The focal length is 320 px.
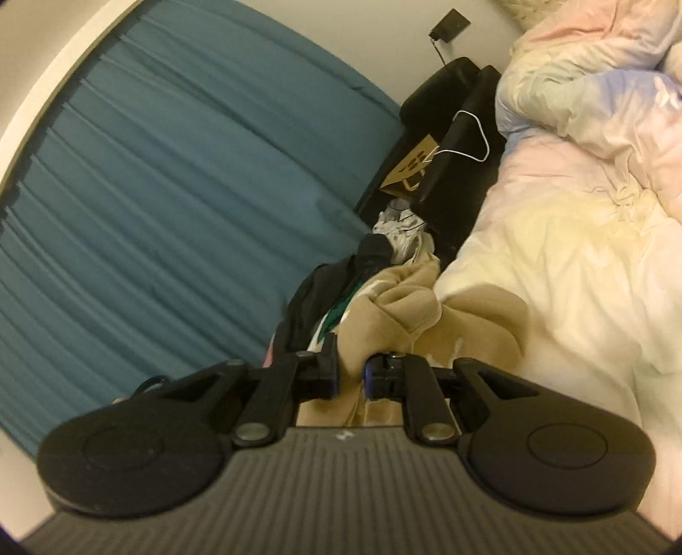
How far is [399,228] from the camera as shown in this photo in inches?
46.25

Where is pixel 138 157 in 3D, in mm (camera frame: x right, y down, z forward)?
(-975, -504, 1198)

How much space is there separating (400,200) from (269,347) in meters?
0.853

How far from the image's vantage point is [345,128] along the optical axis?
1472 millimetres

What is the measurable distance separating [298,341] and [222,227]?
644 mm

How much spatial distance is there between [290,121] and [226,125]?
0.303 m

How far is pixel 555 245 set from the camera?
0.320 m

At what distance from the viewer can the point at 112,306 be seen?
1171 millimetres

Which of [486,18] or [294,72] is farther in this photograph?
[294,72]

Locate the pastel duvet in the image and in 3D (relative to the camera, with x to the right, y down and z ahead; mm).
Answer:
(554, 265), at (240, 0, 310)

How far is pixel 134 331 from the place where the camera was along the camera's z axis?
46.87 inches

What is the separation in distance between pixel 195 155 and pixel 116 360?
104.9 centimetres

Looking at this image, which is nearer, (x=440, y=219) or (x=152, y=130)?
(x=440, y=219)

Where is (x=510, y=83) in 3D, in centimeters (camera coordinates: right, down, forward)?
(32.5, -35.8, 49.1)

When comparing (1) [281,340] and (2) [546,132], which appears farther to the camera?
(1) [281,340]

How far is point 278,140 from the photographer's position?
4.525 feet

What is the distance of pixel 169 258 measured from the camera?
1268 millimetres

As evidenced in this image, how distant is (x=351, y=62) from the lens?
1.415 metres
